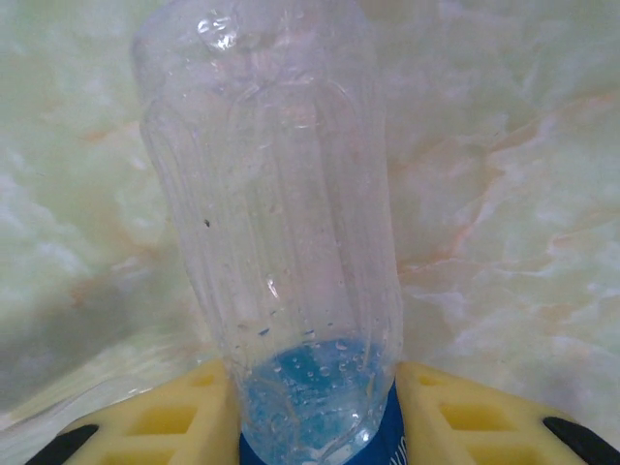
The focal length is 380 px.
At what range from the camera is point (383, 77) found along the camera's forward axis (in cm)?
16.7

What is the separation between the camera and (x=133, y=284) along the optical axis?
0.573ft

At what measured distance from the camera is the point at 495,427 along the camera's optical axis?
0.069m

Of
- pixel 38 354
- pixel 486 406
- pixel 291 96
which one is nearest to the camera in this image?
pixel 486 406

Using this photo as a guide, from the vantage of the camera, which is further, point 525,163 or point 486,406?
point 525,163

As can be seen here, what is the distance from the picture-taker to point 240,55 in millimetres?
156

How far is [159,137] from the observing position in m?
0.171

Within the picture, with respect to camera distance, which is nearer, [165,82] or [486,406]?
[486,406]

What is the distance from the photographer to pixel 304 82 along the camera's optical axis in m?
0.156

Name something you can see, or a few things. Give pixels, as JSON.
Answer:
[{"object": "clear bottle", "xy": [280, 213]}]

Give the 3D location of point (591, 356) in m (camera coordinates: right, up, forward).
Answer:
(0.122, -0.054, 0.163)

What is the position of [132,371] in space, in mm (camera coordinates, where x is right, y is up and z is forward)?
(-85, -65, 175)

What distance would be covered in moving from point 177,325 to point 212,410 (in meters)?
0.115

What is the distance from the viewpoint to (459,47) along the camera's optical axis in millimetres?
164

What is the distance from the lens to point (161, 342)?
6.85 inches

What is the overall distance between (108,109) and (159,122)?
0.028 meters

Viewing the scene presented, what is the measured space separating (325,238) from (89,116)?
0.125 metres

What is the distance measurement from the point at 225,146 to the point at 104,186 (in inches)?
2.58
